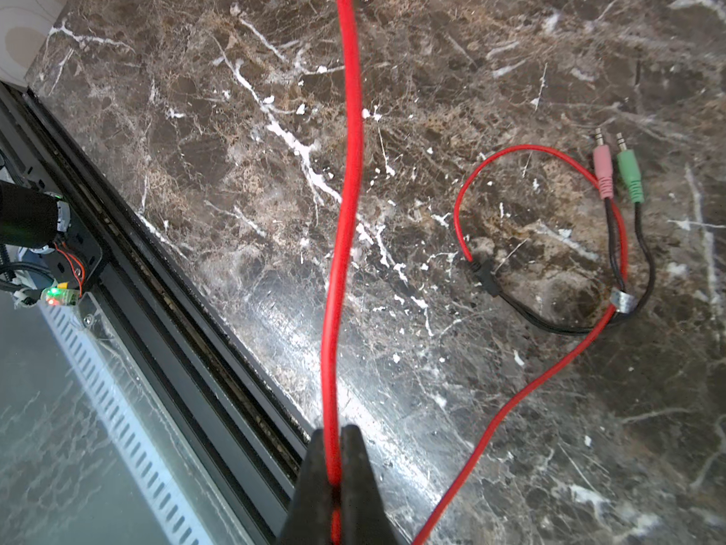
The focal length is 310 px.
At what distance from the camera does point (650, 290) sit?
20.6cm

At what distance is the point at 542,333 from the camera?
218mm

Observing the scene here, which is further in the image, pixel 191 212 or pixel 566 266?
pixel 191 212

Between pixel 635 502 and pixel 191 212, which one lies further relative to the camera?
pixel 191 212

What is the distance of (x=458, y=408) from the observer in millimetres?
224

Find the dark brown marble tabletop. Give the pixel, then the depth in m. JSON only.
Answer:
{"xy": [293, 339], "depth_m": 0.259}

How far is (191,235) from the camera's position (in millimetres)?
297

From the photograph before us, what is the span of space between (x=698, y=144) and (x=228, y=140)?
36.2cm

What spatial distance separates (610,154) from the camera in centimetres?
21.7

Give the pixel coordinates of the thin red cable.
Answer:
[355,141]

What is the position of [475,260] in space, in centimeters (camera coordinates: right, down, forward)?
(8.1, -0.8, 23.2)

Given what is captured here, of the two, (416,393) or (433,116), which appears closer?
(416,393)

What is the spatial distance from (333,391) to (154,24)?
1.568ft

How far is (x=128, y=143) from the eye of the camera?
33.4 centimetres

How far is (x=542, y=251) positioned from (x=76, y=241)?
1.515ft

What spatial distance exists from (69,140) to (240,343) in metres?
0.369

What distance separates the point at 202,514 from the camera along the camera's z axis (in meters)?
0.255

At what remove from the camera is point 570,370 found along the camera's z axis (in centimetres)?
21.2

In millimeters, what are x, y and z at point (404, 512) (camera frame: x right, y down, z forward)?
(29, 161, 224)
